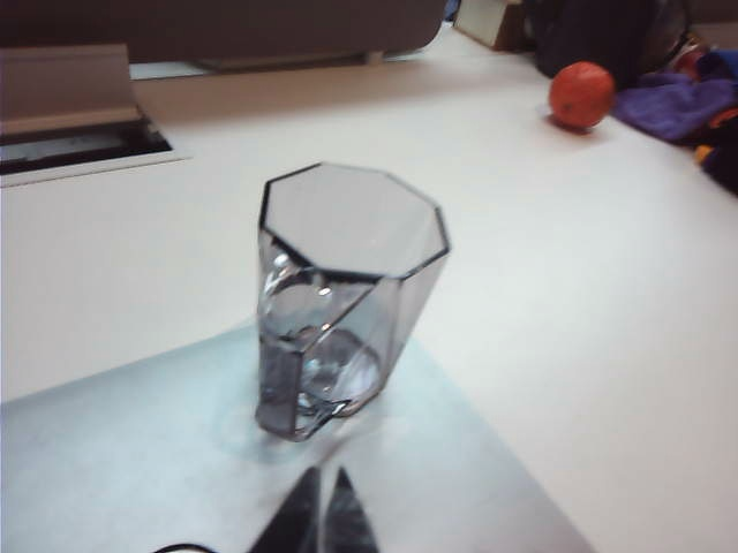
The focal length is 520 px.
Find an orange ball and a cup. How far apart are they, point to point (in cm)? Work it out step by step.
Orange ball: pixel (581, 93), depth ≈ 61.9 cm
Cup: pixel (346, 289), depth ≈ 19.1 cm
Gap across the image ≈ 33.4 cm
Depth gap = 61.9 − 19.1 = 42.8 cm
Straight-line distance = √(gap across the image² + depth gap²) = √(33.4² + 42.8²) = 54.3 cm
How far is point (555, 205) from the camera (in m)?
0.51
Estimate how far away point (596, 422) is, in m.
0.32
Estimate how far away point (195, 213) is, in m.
0.40
